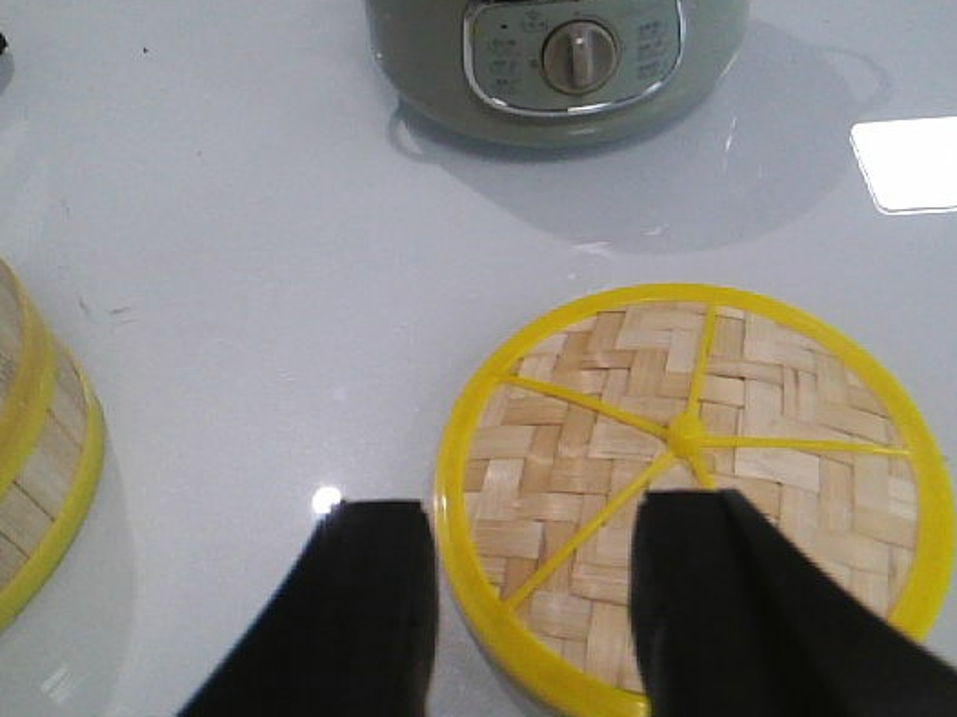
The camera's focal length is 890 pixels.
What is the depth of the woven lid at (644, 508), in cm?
39.5
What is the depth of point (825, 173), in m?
0.538
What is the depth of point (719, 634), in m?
0.083
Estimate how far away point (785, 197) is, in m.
0.528
